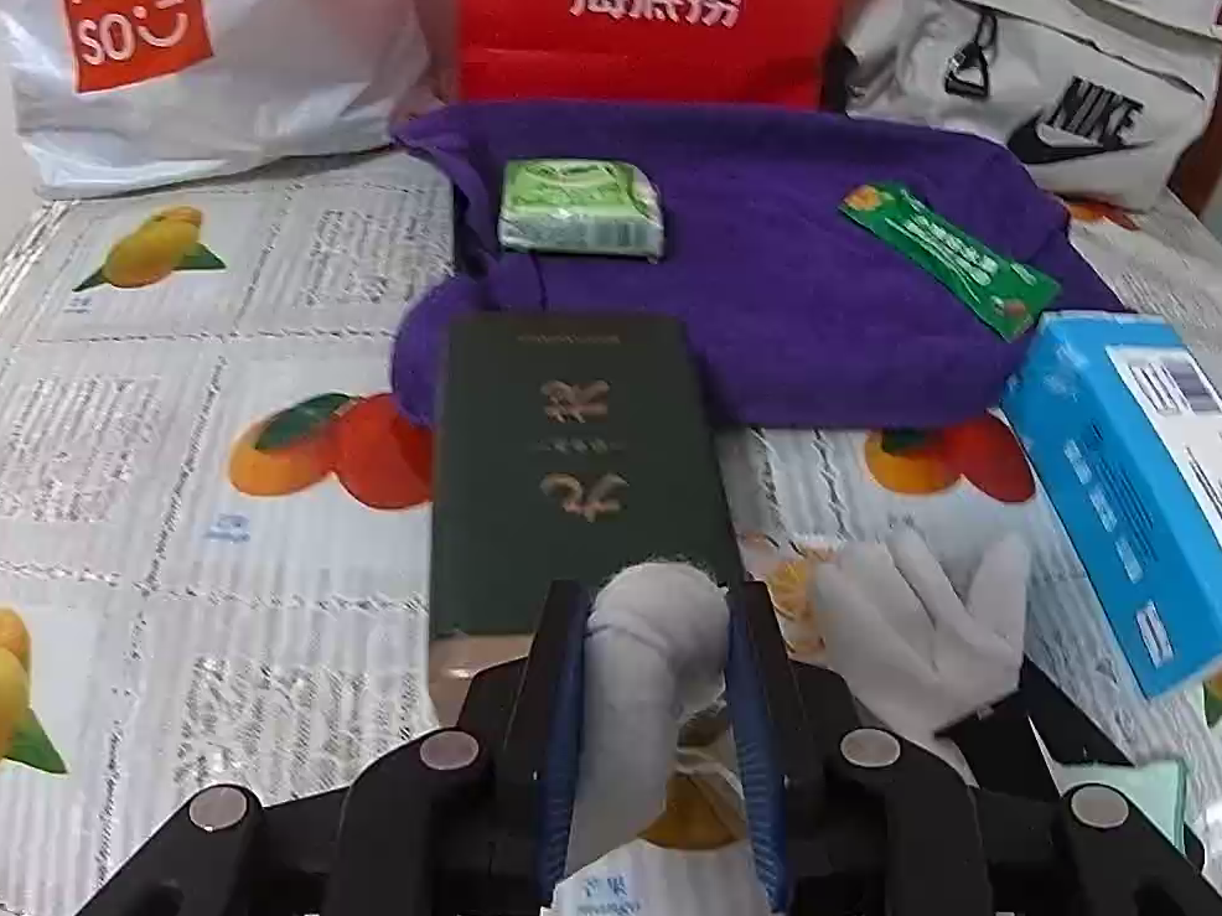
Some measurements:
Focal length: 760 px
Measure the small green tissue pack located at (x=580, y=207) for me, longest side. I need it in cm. I'd put the small green tissue pack located at (x=580, y=207) at 7.4 cm.
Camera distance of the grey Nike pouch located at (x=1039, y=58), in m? Estimated at 0.423 m.
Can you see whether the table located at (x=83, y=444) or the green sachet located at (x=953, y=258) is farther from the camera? The green sachet.
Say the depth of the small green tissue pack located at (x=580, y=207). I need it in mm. It's 330 mm away.
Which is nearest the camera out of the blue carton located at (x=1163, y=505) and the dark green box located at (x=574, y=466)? The dark green box sits closer.
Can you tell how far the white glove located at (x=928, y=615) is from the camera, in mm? It's about 228 mm away.
